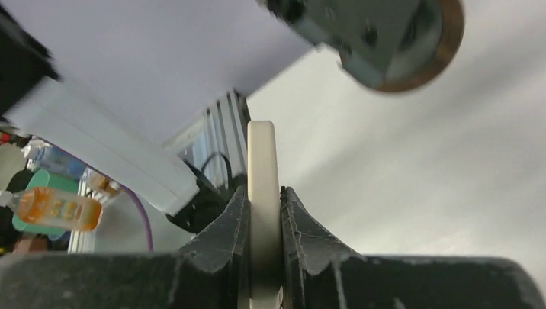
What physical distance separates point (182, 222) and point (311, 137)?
23.3 cm

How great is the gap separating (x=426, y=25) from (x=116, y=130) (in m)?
0.279

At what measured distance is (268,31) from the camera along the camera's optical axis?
0.612 meters

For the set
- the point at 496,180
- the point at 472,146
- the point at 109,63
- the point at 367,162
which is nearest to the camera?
the point at 496,180

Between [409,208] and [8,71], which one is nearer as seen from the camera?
[8,71]

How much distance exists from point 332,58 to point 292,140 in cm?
15.8

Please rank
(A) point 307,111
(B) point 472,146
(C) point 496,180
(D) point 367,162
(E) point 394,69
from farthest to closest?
1. (A) point 307,111
2. (D) point 367,162
3. (B) point 472,146
4. (C) point 496,180
5. (E) point 394,69

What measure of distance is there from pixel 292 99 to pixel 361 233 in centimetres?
27.0

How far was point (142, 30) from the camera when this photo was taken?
21.83 inches

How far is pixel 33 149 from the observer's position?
79.0 centimetres

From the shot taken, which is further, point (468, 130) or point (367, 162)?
point (367, 162)

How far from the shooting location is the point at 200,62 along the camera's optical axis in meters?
0.628

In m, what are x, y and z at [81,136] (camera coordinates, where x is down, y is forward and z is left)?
(-0.017, 0.297, 0.173)

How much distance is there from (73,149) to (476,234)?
15.73 inches

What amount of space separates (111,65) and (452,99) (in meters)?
0.553

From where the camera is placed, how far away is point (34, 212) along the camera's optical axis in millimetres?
674

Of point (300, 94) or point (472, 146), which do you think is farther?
point (300, 94)

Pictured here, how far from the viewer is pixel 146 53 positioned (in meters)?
0.588

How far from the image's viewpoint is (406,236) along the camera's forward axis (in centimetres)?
37.2

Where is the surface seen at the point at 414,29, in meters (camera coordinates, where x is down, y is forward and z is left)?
(-0.081, 0.214, -0.092)

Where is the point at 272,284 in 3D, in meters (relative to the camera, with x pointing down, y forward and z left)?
(0.046, 0.115, 0.000)

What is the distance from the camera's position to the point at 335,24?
0.246m

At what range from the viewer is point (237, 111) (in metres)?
0.656
